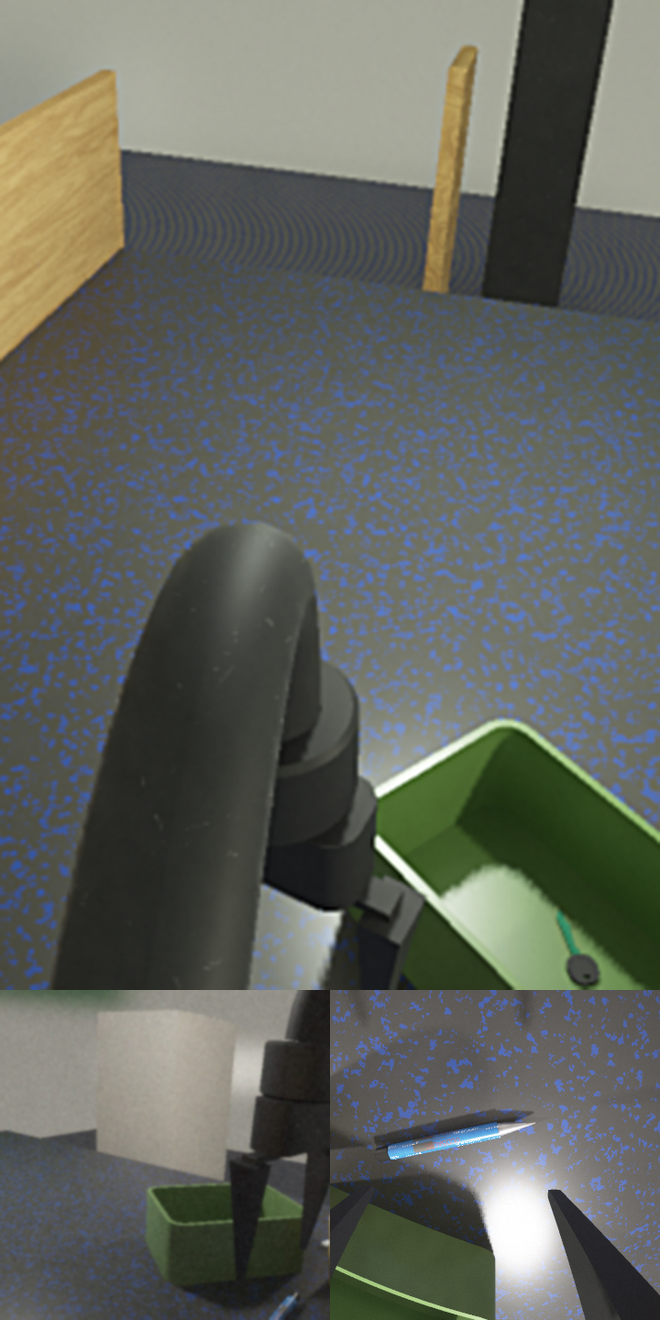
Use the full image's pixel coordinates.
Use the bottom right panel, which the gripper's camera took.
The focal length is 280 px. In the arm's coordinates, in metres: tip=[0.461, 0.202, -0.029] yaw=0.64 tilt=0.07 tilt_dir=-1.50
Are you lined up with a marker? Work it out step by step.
Marker: pixel (447, 1140)
Spot straight below the gripper: (468, 1142)
Gap right in the picture ~ -0.016 m
Gap up in the picture ~ 0.002 m
Picture right, in the arm's axes = (cos(yaw), sin(yaw)) = (cos(0.64), sin(0.64)) = (0.802, 0.597)
Picture up, in the arm's axes = (-sin(yaw), cos(yaw)) = (-0.597, 0.802)
Move = gap right * picture right + gap up * picture up = -0.016 * (0.802, 0.597) + 0.002 * (-0.597, 0.802) = (-0.014, -0.008) m
Goal = tip + move = (0.461, 0.202) + (-0.014, -0.008) = (0.447, 0.194) m
Length of the move = sqrt((-0.014)**2 + (-0.008)**2) = 0.016 m
Lined up (within 0.02 m)? 0.016 < 0.02, so yes
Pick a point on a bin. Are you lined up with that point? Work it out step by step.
Bin: pixel (396, 1268)
Spot straight below the gripper: (468, 1142)
Gap right in the picture ~ -0.055 m
Gap up in the picture ~ -0.089 m
Picture right, in the arm's axes = (cos(yaw), sin(yaw)) = (cos(0.64), sin(0.64)) = (0.802, 0.597)
Picture up, in the arm's axes = (-sin(yaw), cos(yaw)) = (-0.597, 0.802)
Move = gap right * picture right + gap up * picture up = -0.055 * (0.802, 0.597) + (-0.089) * (-0.597, 0.802) = (0.009, -0.104) m
Goal = tip + move = (0.461, 0.202) + (0.009, -0.104) = (0.470, 0.098) m
Length of the move = sqrt(0.009**2 + (-0.104)**2) = 0.104 m
Lined up (within 0.02 m)? 0.104 >= 0.02, so no
